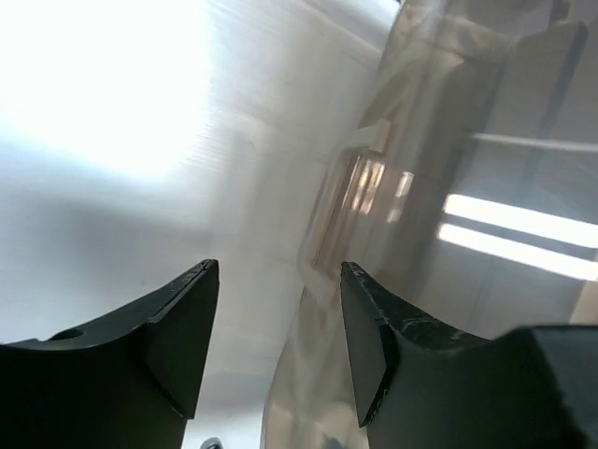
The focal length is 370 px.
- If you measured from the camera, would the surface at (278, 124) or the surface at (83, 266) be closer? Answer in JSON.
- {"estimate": "surface at (83, 266)"}
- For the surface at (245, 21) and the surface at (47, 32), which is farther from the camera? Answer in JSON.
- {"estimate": "surface at (245, 21)"}
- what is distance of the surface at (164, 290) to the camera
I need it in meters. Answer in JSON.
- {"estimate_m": 0.108}
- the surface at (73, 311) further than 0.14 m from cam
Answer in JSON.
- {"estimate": true}
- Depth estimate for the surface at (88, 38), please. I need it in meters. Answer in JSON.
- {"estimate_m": 0.276}
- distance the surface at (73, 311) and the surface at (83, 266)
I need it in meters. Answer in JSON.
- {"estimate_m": 0.042}
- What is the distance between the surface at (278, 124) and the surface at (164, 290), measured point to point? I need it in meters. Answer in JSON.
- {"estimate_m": 0.285}
